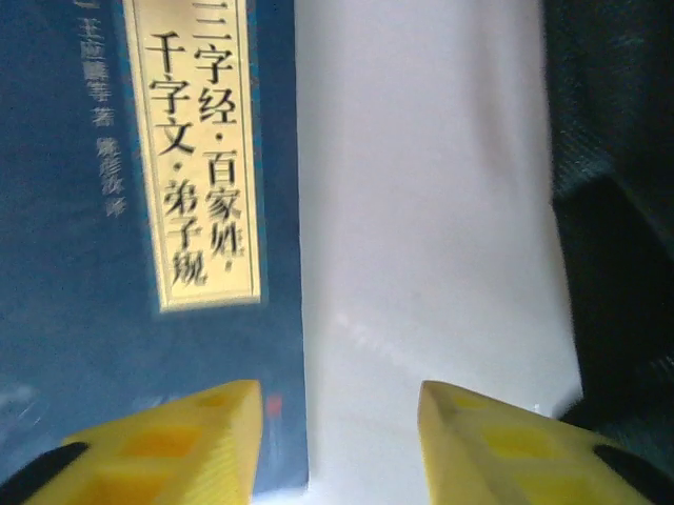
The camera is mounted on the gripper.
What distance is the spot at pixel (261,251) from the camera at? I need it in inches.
approximately 5.1 inches
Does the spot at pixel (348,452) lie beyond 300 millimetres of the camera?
no
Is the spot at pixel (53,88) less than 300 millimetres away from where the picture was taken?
yes
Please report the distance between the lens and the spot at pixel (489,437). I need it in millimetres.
approximately 69 millimetres
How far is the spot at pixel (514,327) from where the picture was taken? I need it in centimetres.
approximately 11.2 centimetres
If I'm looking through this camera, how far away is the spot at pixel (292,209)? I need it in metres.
approximately 0.129 metres
